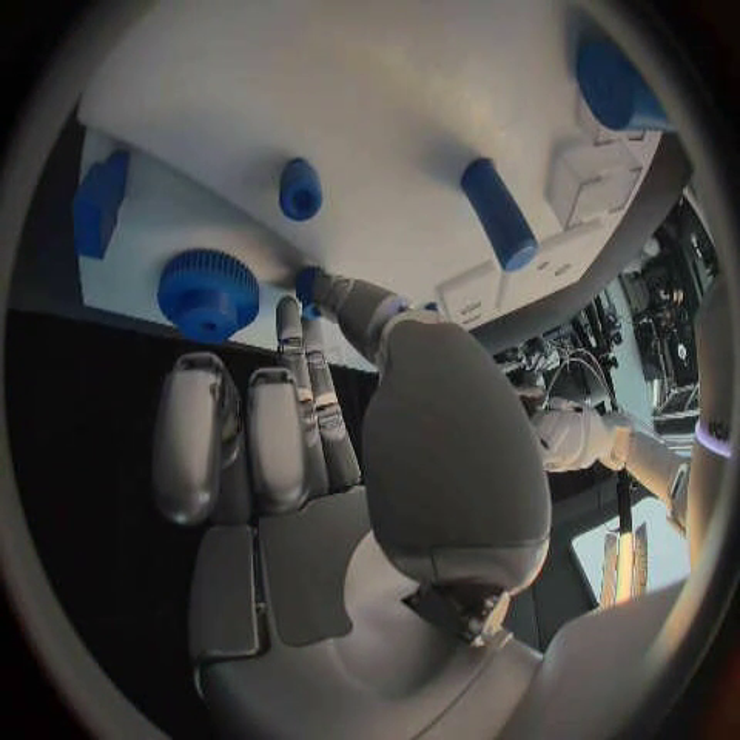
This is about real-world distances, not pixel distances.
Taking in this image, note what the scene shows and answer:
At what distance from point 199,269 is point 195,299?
0.01m

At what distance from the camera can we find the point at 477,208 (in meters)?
0.07

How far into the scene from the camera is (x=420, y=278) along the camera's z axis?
0.15 m

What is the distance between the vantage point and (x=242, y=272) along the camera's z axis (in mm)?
95

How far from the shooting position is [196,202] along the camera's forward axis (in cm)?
5.7

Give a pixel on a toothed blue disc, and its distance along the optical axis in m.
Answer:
(208,295), 0.086 m

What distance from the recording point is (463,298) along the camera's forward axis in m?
0.18

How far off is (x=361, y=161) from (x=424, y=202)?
0.114 feet

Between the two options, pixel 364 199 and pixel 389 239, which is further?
pixel 389 239

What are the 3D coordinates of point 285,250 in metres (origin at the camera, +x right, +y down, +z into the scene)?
(-0.040, -0.049, 0.097)

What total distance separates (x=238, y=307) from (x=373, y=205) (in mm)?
86

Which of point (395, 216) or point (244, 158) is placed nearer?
point (244, 158)

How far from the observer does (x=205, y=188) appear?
0.05 m

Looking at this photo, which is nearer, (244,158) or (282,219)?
(244,158)

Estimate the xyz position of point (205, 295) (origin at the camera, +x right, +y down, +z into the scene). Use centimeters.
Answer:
(-8.0, -3.0, 8.5)

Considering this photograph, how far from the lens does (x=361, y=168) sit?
60 millimetres

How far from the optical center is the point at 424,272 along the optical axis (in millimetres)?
145

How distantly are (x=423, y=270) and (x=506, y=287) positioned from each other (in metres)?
0.11
